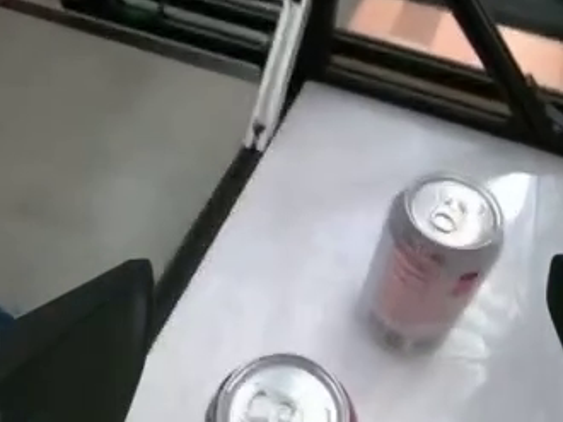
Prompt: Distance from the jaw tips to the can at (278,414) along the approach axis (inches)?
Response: About 3.4 in

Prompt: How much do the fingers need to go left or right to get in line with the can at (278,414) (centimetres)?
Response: 2.0 cm to the left

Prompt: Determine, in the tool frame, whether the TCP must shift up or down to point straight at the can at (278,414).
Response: Down

